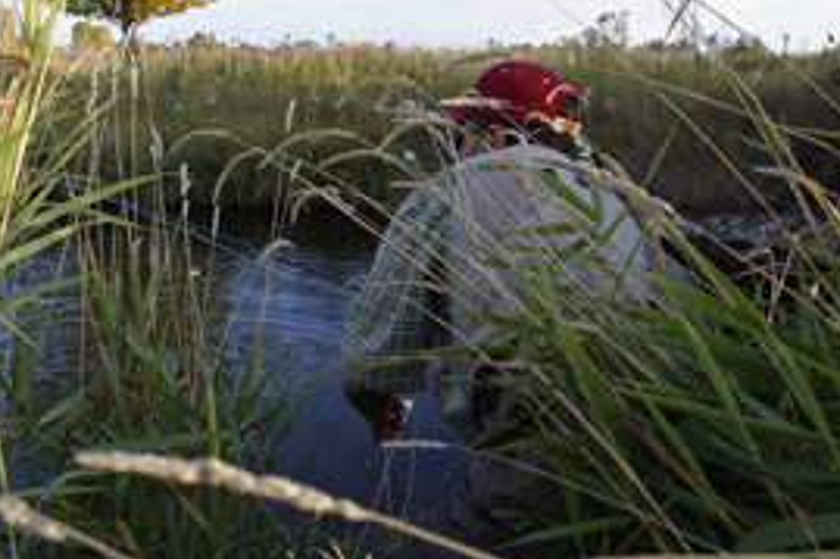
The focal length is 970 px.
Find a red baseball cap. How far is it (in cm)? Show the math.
Pixel: (516, 95)
Opposite edges: (444, 104), (576, 95)
Apparent size = √((576 − 444)² + (104 − 95)²) = 132 px
Actual size ≈ 27.9 cm
Distance = focal length × actual size / apparent size = 970 × 27.9 / 132 = 205.0 cm
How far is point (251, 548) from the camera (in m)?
1.65
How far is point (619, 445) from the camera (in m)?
1.02
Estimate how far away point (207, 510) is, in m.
1.64
